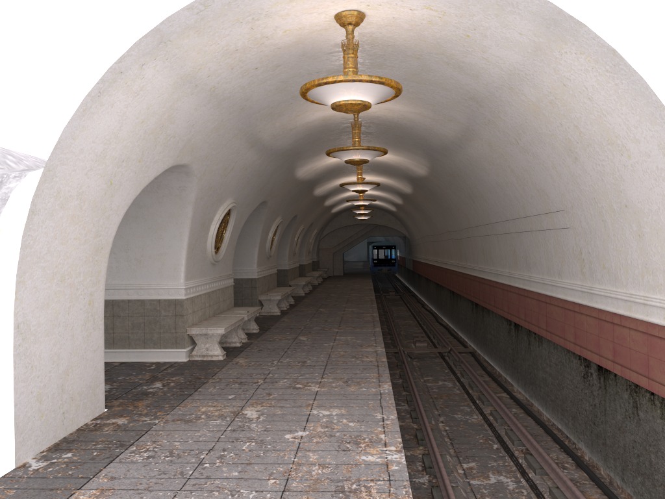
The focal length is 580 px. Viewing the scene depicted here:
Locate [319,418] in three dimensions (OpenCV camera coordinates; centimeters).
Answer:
(-14, 172, 586)

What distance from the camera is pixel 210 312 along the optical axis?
34.3ft

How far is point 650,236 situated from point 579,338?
242 cm

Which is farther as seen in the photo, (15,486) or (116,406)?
(116,406)

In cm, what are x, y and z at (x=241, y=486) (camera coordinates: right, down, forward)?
(-67, 174, 422)

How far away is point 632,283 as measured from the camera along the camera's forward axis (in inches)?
233

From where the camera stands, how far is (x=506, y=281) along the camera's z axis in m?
11.2

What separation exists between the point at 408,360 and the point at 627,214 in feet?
28.8

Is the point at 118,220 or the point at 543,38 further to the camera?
the point at 118,220

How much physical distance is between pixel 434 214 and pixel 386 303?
30.8 ft

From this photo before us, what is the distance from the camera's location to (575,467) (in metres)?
7.12

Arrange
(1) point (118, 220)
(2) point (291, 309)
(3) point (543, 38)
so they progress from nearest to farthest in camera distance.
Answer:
1. (3) point (543, 38)
2. (1) point (118, 220)
3. (2) point (291, 309)

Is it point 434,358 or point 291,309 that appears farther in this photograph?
point 291,309

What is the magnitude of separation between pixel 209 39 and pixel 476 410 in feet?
24.9

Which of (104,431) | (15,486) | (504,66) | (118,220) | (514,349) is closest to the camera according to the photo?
(15,486)

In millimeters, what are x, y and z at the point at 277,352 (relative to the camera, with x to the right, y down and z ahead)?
(-916, 1719, 9617)

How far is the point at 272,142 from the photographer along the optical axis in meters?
9.90

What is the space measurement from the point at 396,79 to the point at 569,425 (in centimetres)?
540

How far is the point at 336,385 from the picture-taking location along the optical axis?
7.25 m

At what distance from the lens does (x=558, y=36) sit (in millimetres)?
4753

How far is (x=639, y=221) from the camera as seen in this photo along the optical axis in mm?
5552

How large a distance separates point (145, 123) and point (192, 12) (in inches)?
57.7

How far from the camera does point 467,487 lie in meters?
6.86
